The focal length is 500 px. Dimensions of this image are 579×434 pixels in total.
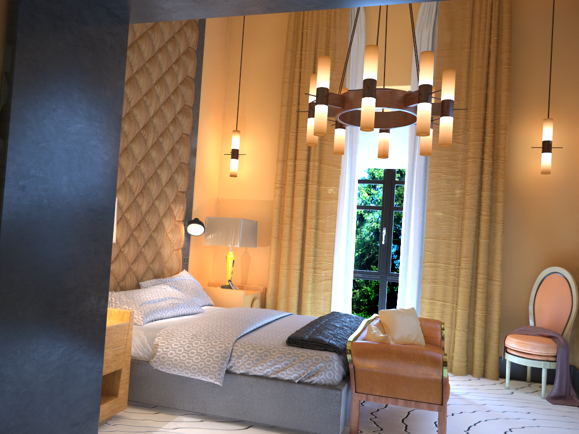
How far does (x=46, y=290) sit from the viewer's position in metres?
1.80

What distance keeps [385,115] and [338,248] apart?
1.89 meters

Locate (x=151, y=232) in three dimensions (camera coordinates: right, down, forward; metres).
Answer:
(-1.26, 0.05, 4.59)

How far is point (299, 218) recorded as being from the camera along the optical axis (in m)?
5.50

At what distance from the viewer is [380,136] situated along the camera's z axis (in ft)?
13.3

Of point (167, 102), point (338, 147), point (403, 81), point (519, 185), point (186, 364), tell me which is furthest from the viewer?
point (403, 81)

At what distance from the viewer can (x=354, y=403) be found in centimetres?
317

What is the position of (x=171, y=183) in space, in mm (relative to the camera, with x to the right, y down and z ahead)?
(-1135, -425, 4827)

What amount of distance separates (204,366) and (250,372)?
0.30 m

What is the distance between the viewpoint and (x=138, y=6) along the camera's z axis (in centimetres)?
200

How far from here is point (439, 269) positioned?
5146 mm

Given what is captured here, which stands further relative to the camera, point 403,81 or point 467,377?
point 403,81

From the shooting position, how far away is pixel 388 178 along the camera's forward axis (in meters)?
5.70

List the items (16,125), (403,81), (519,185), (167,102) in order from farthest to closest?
1. (403,81)
2. (519,185)
3. (167,102)
4. (16,125)

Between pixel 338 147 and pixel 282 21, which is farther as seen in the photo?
pixel 282 21

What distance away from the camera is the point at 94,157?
6.59ft

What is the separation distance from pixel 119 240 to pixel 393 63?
347cm

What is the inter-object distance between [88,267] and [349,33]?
14.8 ft

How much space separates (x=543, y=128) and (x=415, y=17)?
1.82 metres

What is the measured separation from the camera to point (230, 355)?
3271 millimetres

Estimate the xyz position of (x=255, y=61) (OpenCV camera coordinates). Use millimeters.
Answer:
(-401, -1985, 5983)

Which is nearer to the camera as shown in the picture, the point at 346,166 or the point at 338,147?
the point at 338,147

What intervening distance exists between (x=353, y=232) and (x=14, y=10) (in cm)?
422
